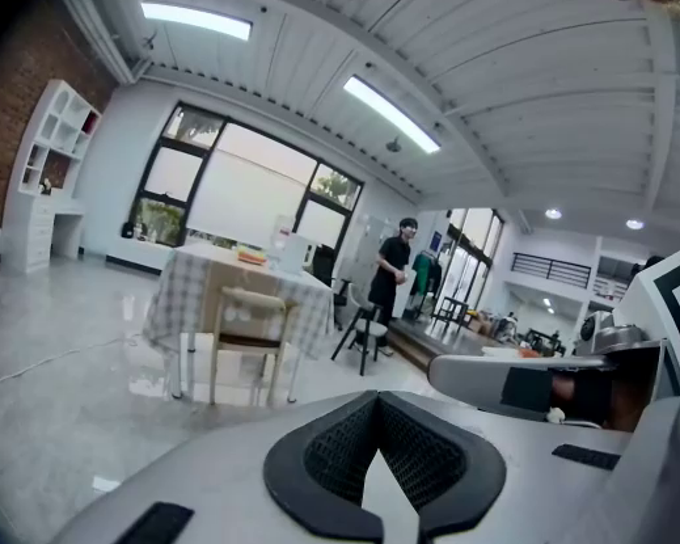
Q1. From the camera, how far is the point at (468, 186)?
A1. 109.4 inches

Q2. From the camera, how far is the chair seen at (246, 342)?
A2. 37.2 inches

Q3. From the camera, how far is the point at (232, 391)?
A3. 41.5 inches

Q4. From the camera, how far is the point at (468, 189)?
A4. 111.5 inches

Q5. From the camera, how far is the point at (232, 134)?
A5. 108.9 inches

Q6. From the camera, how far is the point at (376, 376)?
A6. 67.3 inches

